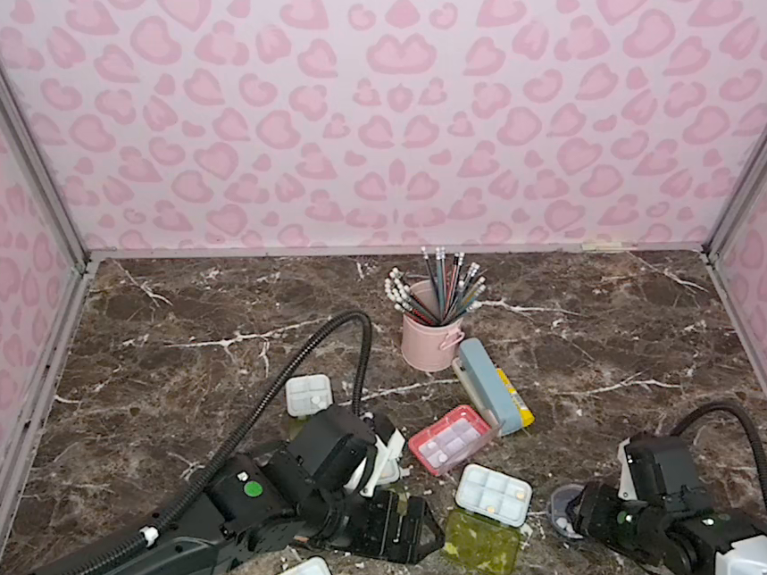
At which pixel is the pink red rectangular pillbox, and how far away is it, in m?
(457, 435), 0.985 m
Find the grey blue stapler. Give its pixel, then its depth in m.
(474, 365), 1.002 m
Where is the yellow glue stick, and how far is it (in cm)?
(528, 418), 99.2 cm
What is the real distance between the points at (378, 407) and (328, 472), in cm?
42.6
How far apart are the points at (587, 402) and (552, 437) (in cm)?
8.7
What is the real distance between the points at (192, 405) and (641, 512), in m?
0.646
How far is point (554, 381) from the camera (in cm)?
105.6
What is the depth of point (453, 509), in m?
0.920
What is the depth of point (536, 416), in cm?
99.9
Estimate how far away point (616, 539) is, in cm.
78.1
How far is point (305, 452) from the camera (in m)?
0.597
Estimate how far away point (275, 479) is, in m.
0.607
